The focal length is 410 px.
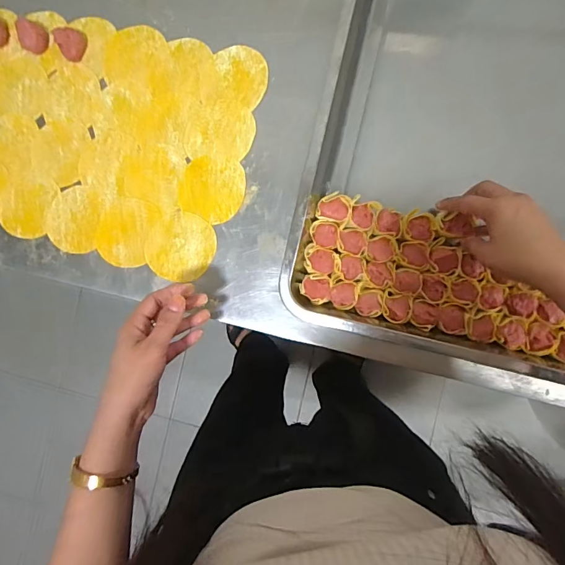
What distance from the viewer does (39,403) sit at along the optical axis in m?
1.407

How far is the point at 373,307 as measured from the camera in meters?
0.433

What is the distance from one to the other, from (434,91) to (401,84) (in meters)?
0.040

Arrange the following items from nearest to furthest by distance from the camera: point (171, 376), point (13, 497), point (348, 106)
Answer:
point (348, 106)
point (171, 376)
point (13, 497)

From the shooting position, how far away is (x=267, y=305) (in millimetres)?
490

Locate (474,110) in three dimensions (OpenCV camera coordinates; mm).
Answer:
(222, -199, 476)

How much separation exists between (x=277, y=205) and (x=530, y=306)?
0.289 metres

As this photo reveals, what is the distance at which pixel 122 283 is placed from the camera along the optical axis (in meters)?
0.504

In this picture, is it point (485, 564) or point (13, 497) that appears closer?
point (485, 564)

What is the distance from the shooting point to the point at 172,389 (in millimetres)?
1305

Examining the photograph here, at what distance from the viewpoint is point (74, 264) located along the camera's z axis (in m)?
0.519

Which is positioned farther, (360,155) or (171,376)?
(171,376)

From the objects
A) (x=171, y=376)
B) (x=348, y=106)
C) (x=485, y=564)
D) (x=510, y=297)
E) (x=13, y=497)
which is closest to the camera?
(x=485, y=564)

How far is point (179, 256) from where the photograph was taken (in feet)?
1.630

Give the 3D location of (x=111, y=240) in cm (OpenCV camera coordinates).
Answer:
(-21.0, -5.2, 50.6)

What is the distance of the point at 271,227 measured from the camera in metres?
0.487

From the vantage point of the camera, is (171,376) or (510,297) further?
(171,376)

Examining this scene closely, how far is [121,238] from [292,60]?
294 mm

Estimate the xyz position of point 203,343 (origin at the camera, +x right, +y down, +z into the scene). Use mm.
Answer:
(-262, 202, 1367)

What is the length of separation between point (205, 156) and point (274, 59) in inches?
5.47

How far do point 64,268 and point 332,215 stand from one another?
13.55 inches

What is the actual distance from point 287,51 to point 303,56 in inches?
0.81

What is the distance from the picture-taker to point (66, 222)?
1.683ft
